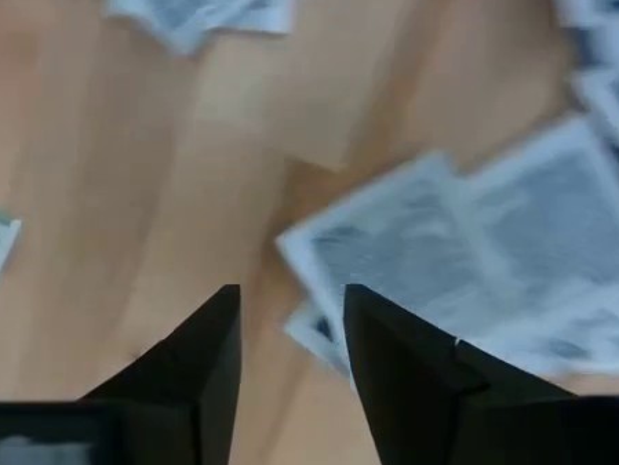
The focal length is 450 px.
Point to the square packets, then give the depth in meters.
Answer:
(510, 249), 0.128 meters

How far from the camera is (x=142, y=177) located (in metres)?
0.122

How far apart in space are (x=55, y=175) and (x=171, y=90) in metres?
0.041

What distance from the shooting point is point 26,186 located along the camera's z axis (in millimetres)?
120

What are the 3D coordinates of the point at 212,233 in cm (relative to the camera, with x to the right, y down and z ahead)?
(-2.7, 0.0, 12.6)

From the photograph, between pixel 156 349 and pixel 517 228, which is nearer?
pixel 156 349

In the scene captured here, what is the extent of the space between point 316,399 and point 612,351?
0.279 feet

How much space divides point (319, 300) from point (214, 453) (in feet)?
0.211

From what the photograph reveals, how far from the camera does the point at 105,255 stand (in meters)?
0.126

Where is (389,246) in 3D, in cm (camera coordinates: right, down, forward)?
(2.2, 0.4, 12.8)

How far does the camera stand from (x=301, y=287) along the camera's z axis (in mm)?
130

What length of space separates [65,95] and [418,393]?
113 mm

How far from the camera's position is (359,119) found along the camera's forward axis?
12.1 centimetres

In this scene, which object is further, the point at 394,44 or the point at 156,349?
the point at 394,44

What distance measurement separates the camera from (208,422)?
0.215 feet

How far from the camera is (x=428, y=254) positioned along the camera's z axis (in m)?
0.128

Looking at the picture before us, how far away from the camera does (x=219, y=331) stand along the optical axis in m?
0.078
